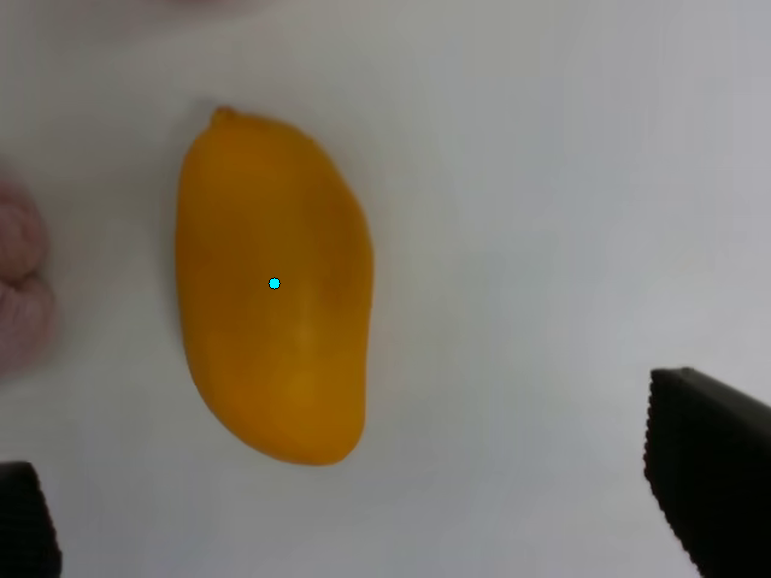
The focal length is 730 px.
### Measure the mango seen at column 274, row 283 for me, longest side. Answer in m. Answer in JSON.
{"estimate_m": 0.116}

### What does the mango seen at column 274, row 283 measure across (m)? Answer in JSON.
{"estimate_m": 0.068}

